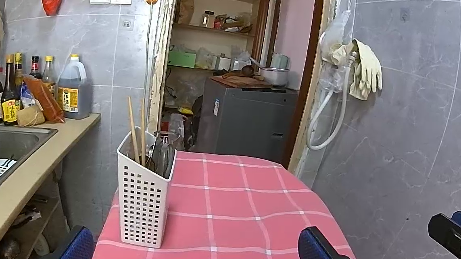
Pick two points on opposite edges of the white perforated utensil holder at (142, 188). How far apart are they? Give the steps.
Physical size ≈ 7.2 cm
Edge pixels: (118, 186), (167, 194)
Apparent size = √((167 - 118)² + (194 - 186)²) = 50 px
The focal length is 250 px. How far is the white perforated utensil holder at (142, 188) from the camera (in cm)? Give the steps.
Depth = focal length · physical size / apparent size = 250 · 7.2 / 50 = 36.0 cm
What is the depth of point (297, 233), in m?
0.450
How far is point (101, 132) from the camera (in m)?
1.017
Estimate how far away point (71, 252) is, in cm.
8.6
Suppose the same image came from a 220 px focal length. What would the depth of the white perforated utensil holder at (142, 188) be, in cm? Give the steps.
Depth = focal length · physical size / apparent size = 220 · 7.2 / 50 = 31.7 cm
